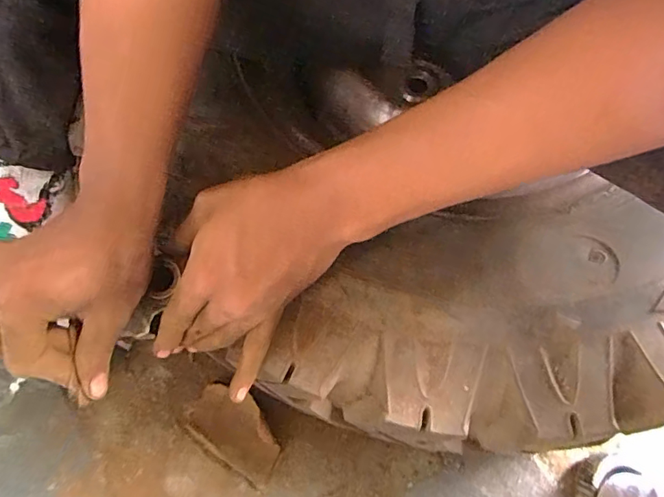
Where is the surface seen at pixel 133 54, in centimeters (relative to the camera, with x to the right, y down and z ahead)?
(-11.7, -11.5, 27.5)

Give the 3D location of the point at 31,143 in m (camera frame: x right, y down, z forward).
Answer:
(-0.256, -0.090, 0.398)

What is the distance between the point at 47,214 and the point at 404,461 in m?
0.422

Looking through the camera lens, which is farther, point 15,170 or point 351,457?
point 351,457

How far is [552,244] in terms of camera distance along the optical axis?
14.71 inches

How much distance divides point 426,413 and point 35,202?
1.214 ft

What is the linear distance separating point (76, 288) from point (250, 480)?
0.314 metres

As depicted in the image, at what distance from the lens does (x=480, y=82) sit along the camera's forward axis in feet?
0.830

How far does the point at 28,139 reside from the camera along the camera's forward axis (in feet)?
1.294

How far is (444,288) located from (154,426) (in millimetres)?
352

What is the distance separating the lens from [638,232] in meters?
0.372

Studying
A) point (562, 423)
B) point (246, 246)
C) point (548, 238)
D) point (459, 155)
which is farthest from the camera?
point (548, 238)

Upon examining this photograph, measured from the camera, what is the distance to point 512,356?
0.344 metres

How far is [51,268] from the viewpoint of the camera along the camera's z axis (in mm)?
275

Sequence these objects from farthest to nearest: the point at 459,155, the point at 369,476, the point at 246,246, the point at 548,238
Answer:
the point at 369,476 > the point at 548,238 > the point at 246,246 > the point at 459,155

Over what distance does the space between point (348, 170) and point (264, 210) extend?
0.057 m

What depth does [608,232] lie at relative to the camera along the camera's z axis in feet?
1.232

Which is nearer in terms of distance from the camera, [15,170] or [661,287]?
[661,287]

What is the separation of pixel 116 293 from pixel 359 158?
0.558ft

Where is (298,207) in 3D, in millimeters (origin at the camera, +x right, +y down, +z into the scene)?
(-20, -25, 286)

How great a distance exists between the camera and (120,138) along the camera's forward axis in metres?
0.289

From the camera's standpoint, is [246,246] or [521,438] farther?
[521,438]

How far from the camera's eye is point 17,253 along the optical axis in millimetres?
285
